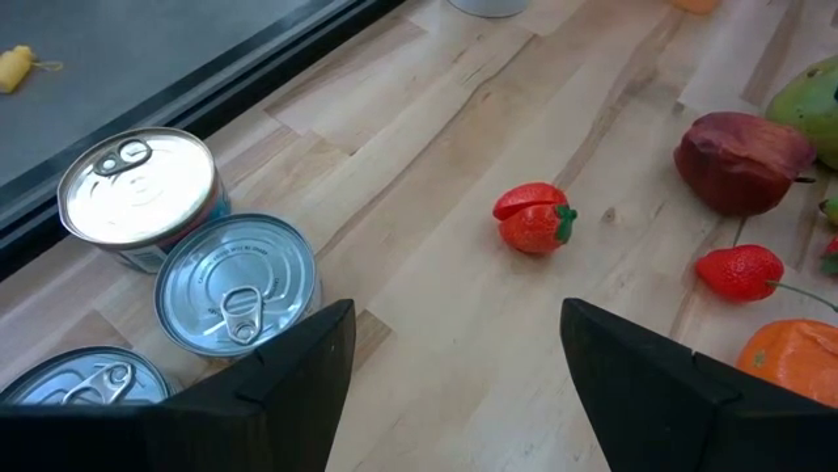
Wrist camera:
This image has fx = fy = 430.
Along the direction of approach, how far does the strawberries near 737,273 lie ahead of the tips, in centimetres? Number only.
14.0
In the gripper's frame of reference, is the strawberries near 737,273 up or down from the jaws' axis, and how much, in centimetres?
down 5.2
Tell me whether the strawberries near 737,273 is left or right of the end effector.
right
